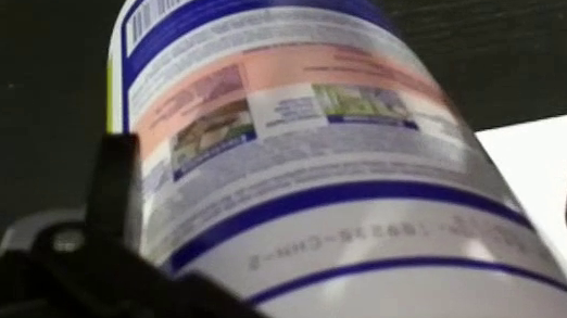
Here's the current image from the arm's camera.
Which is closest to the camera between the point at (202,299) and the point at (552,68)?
The point at (202,299).
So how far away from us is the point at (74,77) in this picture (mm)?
Roughly 301 millimeters.
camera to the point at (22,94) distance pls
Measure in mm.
Roughly 301 millimeters.
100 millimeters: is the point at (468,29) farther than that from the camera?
Yes.
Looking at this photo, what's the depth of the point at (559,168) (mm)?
Roughly 372 millimeters.
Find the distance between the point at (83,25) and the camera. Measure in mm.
Roughly 290 millimeters.
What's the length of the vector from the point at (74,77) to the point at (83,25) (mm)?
Roughly 22 millimeters.
